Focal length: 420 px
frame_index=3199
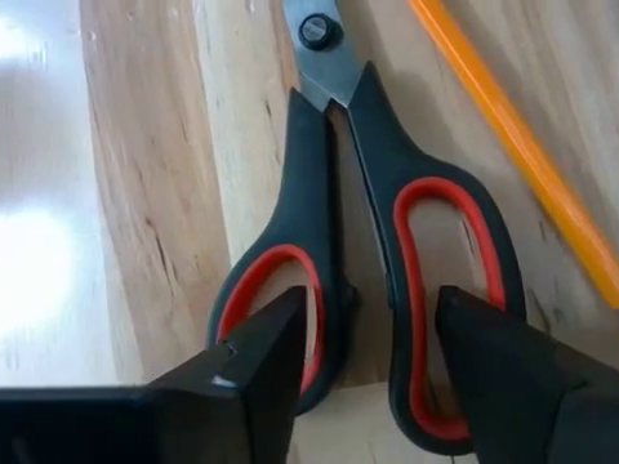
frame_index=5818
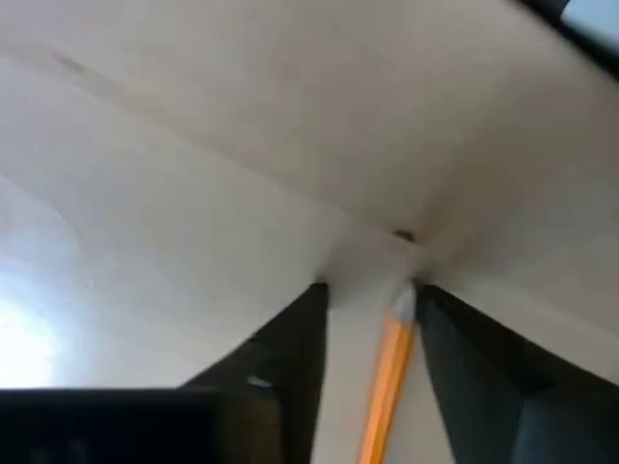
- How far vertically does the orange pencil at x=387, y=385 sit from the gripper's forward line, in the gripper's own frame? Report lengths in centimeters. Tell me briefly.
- It's 2.9 cm down.
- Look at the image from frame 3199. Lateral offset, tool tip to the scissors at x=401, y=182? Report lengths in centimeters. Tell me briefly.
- Close to 0.4 cm right.
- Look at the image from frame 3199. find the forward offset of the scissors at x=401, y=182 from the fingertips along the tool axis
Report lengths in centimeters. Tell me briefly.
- 0.5 cm more.
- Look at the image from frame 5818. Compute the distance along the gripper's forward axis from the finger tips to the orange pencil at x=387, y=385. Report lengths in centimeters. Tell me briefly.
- 0.5 cm ahead.
